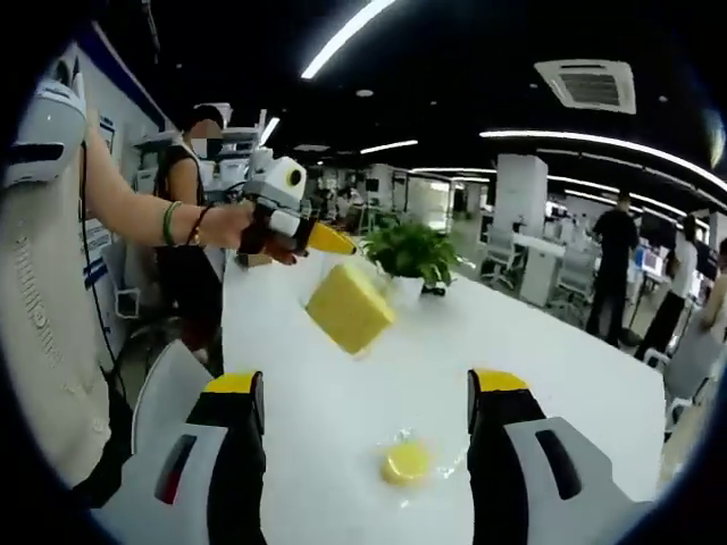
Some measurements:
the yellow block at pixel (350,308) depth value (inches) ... 10
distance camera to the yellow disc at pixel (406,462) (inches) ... 11
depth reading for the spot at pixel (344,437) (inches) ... 15
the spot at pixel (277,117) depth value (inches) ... 141
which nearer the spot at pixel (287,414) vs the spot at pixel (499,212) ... spot at pixel (287,414)
